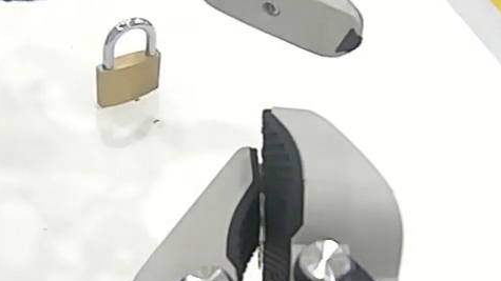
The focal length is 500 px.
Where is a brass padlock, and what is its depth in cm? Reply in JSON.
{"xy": [128, 77], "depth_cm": 33.6}
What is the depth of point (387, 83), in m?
0.431
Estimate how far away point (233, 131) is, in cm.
35.4
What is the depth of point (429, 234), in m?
0.330
